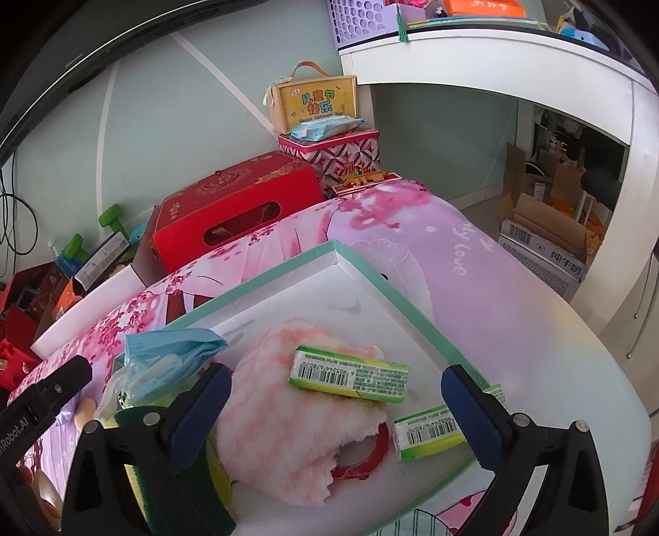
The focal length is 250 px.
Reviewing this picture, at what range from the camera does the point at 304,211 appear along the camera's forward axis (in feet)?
1.255

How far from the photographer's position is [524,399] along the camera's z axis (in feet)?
0.468

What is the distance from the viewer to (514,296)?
0.691 ft

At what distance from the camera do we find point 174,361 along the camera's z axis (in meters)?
0.143

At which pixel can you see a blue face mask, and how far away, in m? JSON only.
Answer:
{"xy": [173, 351], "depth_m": 0.147}

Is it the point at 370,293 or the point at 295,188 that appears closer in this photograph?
the point at 370,293

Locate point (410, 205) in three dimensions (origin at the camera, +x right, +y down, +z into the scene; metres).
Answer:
(0.111, -0.124, 0.341)

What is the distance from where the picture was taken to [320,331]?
0.175 metres

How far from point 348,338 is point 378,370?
83mm

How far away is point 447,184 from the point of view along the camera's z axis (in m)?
1.008

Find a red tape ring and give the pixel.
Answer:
(363, 458)

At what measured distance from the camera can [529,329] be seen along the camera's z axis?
18.2cm

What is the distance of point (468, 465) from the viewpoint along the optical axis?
120 millimetres

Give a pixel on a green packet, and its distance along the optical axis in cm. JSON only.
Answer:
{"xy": [350, 373], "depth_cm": 12.8}

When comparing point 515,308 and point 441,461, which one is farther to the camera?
point 515,308

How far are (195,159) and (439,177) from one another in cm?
94.1

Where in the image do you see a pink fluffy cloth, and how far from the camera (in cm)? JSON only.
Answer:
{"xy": [288, 417], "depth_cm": 12.4}

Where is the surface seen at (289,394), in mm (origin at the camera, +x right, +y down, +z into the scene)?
(-24, 57, 130)

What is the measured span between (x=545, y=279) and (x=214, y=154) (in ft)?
2.708

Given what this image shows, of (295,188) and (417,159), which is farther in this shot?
(417,159)

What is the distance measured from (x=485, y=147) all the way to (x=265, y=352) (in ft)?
4.575
